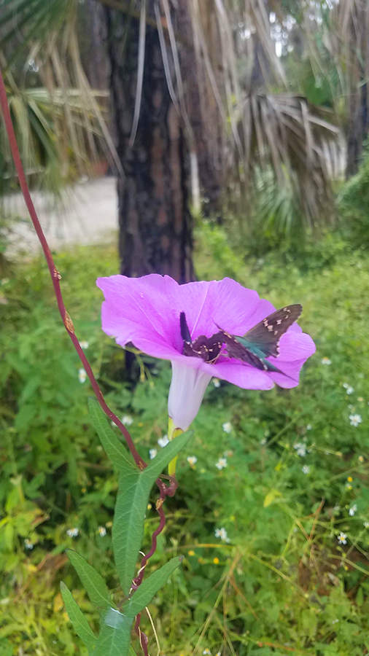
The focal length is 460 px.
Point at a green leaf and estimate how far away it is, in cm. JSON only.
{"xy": [137, 509], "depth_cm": 17.4}
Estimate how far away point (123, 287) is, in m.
0.18
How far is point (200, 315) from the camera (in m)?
0.20
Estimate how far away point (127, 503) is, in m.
0.18
